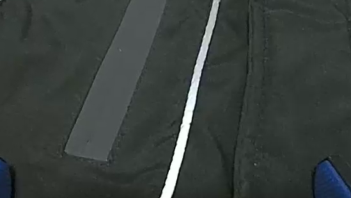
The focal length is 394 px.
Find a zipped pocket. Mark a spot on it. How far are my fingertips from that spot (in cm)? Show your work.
Where the fingertips would meet: at (165, 162), depth ≈ 12.9 cm
Zipped pocket: at (128, 46), depth ≈ 13.6 cm
Forward = object depth - fingertip depth = 13.6 - 12.9 = 0.7 cm
Right of the fingertips ≈ -1.3 cm
Down from the fingertips ≈ -3.9 cm
Total distance = √(forward² + right² + down²) = √(0.7² + (-1.3)² + (-3.9)²) = 4.2 cm
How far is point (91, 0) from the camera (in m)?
0.150
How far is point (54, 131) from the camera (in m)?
0.113
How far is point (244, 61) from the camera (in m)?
0.127
